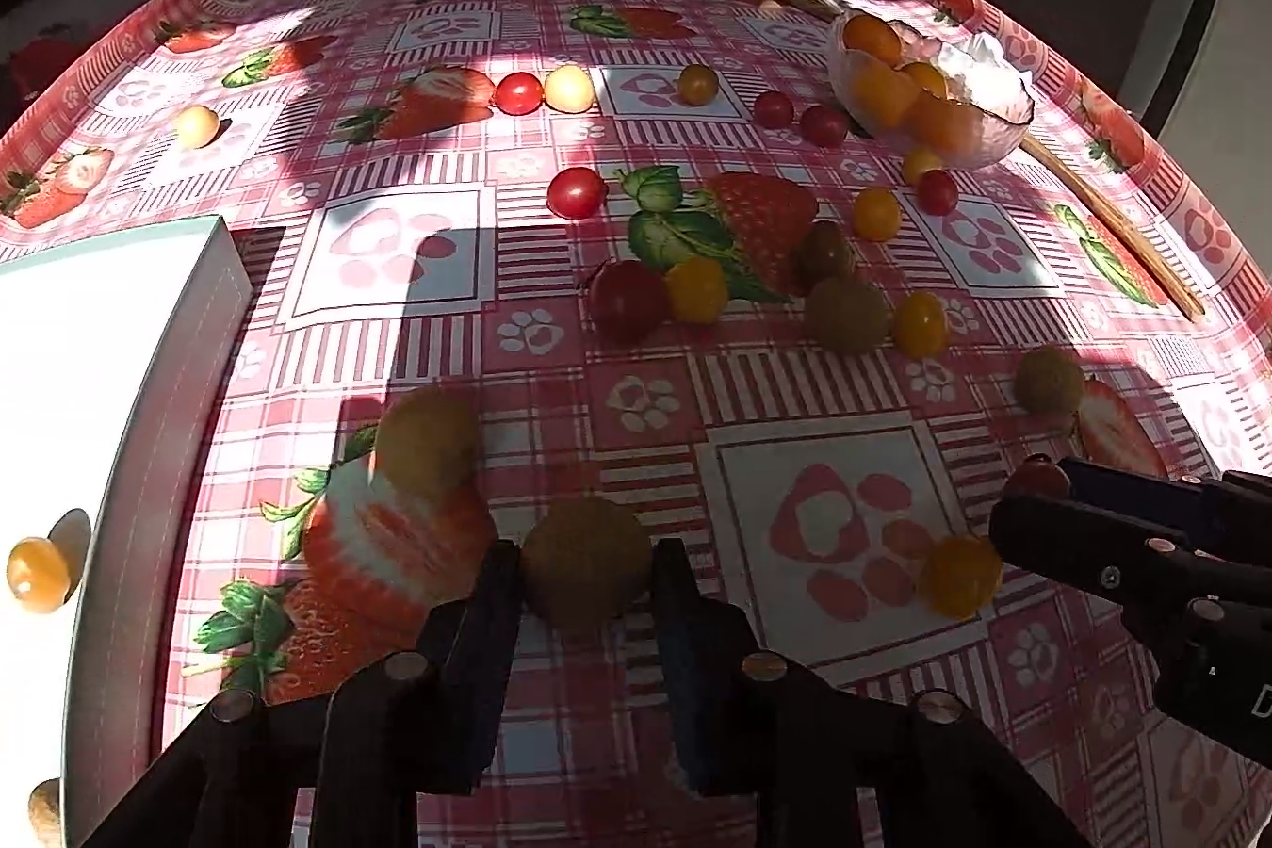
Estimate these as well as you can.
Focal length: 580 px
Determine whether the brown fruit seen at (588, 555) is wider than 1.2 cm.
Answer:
yes
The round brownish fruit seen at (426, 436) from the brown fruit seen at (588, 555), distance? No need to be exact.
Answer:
5 cm
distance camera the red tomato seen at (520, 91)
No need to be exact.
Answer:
24 cm
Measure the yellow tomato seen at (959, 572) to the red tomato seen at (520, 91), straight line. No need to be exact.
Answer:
25 cm
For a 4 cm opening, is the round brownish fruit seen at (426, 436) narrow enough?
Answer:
yes
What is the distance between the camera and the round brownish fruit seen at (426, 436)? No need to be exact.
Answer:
13 cm
